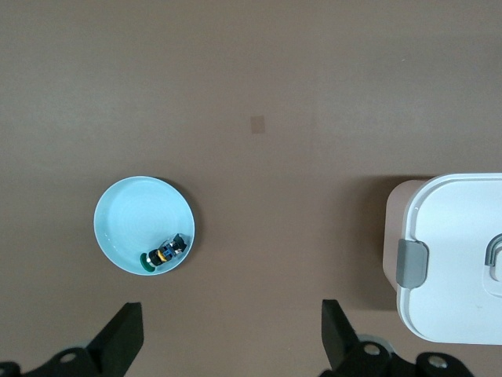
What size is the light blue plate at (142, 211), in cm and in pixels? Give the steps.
Real size ≈ 18.3 cm
Edge pixels: (94, 225), (194, 225)
Size in pixels = 194 - 94 = 100 px
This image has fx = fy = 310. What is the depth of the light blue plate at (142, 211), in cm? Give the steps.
Distance from the camera = focal length · real size / size in pixels = 310 · 18.3 / 100 = 56.7 cm
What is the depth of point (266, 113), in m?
0.527
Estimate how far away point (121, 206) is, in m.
0.560
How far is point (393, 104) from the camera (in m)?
0.515
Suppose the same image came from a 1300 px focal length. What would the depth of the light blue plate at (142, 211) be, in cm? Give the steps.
Distance from the camera = focal length · real size / size in pixels = 1300 · 18.3 / 100 = 237.9 cm
